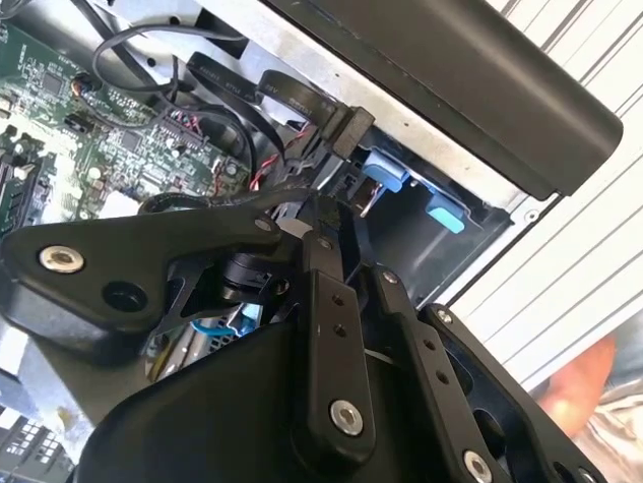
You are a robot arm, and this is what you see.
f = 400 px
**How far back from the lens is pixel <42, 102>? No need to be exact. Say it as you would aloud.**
two hundred seventy-five millimetres

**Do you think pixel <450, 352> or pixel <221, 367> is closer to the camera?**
pixel <221, 367>

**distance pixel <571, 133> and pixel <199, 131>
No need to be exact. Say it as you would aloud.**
two hundred twenty-eight millimetres

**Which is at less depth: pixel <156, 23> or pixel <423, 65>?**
pixel <423, 65>

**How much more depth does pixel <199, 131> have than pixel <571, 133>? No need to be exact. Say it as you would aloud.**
one hundred forty-four millimetres

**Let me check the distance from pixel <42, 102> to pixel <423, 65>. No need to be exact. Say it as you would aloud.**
two hundred seventy-four millimetres

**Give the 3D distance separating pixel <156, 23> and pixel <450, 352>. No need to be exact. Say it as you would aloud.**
one hundred eighty-four millimetres

